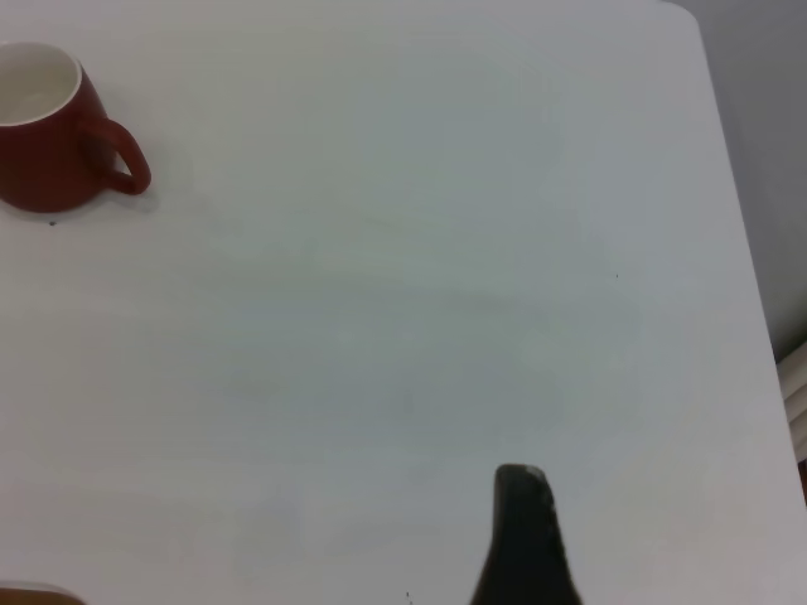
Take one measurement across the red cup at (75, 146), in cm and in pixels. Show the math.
True size ≈ 10.2 cm
Edge pixels: (75, 59), (75, 207)
Size in pixels = 207 − 59 = 148 px
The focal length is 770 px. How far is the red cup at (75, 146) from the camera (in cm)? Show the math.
Depth = focal length × true size / size in pixels = 770 × 10.2 / 148 = 53.1 cm
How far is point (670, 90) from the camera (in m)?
0.668
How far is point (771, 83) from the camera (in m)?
0.767
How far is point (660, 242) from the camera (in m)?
0.587
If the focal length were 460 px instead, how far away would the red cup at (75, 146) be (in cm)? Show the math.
Depth = focal length × true size / size in pixels = 460 × 10.2 / 148 = 31.7 cm
